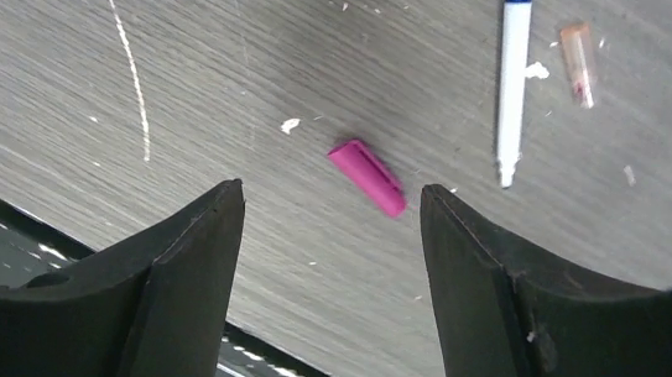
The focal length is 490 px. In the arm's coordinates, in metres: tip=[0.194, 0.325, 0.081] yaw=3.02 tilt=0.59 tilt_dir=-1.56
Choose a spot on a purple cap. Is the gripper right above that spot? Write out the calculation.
Purple cap: pixel (353, 158)
Where the gripper would land: (346, 127)
Offset right in the picture ≈ 0.004 m
Offset up in the picture ≈ -0.013 m
Picture right, in the arm's axes = (cos(yaw), sin(yaw)) = (cos(3.02), sin(3.02)) = (-0.993, 0.121)
Picture up, in the arm's axes = (-sin(yaw), cos(yaw)) = (-0.121, -0.993)
Move = offset right · picture right + offset up · picture up = 0.004 · (-0.993, 0.121) + (-0.013) · (-0.121, -0.993) = (-0.002, 0.013) m
Target = tip + move = (0.194, 0.325) + (-0.002, 0.013) = (0.192, 0.338) m
Length of the move = √((-0.002)² + 0.013²) = 0.013 m
Lined up (within 0.02 m)? 0.013 < 0.02, so yes
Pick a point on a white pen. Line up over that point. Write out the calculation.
White pen: pixel (519, 0)
Where the gripper would land: (346, 127)
Offset right in the picture ≈ 0.067 m
Offset up in the picture ≈ 0.055 m
Picture right, in the arm's axes = (cos(yaw), sin(yaw)) = (cos(3.02), sin(3.02)) = (-0.993, 0.121)
Picture up, in the arm's axes = (-sin(yaw), cos(yaw)) = (-0.121, -0.993)
Move = offset right · picture right + offset up · picture up = 0.067 · (-0.993, 0.121) + 0.055 · (-0.121, -0.993) = (-0.073, -0.047) m
Target = tip + move = (0.194, 0.325) + (-0.073, -0.047) = (0.121, 0.278) m
Length of the move = √((-0.073)² + (-0.047)²) = 0.087 m
Already lined up (within 0.02 m)? 0.087 ≥ 0.02, so no
